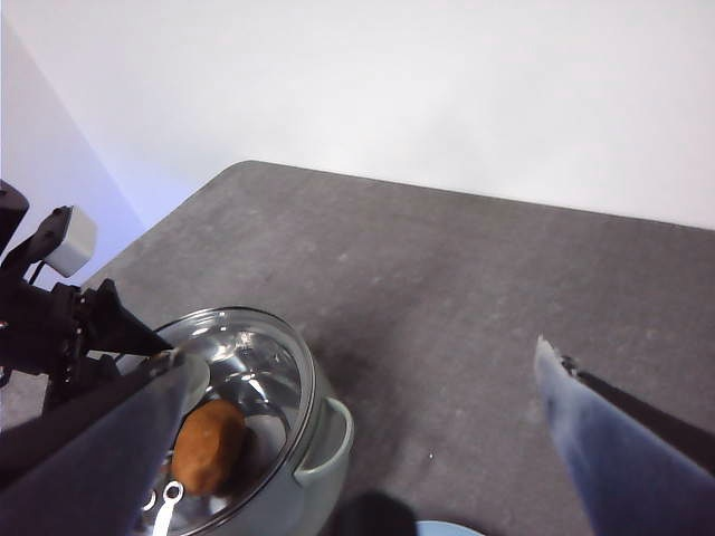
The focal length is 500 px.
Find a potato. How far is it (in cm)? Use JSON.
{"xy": [207, 449], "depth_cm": 46.2}
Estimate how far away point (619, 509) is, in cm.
9.7
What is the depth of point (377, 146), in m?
0.864
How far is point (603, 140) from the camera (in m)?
0.643
